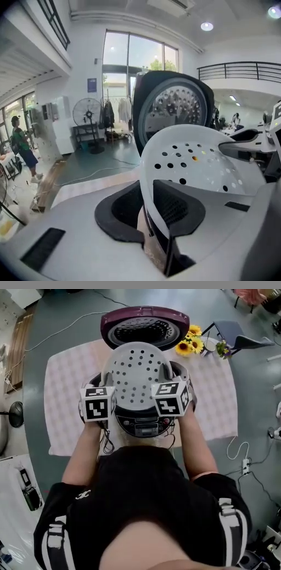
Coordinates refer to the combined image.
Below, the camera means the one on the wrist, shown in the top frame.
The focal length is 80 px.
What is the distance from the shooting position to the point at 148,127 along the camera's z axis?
0.191 meters

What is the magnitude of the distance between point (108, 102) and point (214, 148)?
8.802 ft

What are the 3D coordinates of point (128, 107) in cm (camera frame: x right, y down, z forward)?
(-38.8, -105.4, 257.7)

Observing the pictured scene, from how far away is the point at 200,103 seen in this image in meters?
0.196

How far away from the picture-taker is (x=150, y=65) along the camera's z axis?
2.714 m

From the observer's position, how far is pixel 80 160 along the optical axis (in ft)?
5.789

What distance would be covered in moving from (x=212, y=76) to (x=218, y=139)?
5177 mm

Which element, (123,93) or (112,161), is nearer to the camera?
(112,161)

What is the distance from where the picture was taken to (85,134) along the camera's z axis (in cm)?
244.1

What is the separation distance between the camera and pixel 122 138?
2.922 m

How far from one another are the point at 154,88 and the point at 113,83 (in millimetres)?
3237

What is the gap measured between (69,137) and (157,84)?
2.756 metres

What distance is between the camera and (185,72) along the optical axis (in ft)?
9.910

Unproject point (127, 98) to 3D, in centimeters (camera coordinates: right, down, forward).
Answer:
(-46.0, -139.6, 258.9)

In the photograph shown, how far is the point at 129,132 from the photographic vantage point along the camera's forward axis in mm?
2924

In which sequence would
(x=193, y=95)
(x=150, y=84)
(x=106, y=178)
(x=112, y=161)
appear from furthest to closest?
(x=112, y=161) > (x=106, y=178) > (x=193, y=95) > (x=150, y=84)

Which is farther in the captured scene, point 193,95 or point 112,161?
point 112,161
